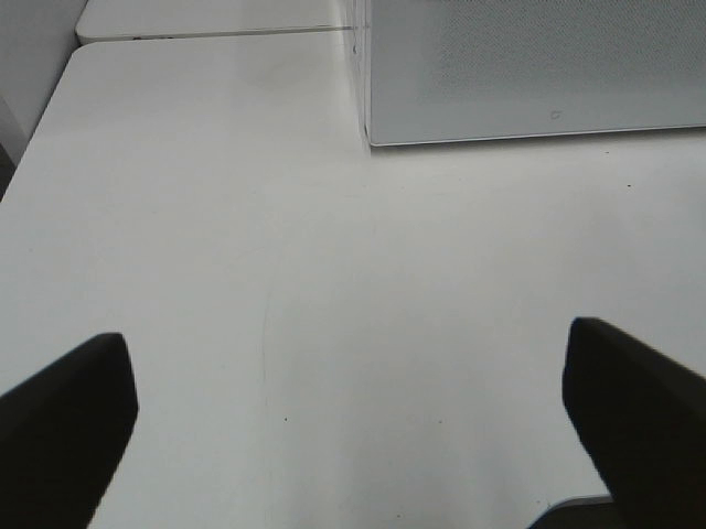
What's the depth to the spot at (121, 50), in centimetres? About 68.6 cm.
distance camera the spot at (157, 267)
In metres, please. About 0.457 m.
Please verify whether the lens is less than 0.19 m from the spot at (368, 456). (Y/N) N.
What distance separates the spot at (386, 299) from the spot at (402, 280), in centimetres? About 2.2 cm.
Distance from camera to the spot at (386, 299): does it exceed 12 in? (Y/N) Y.
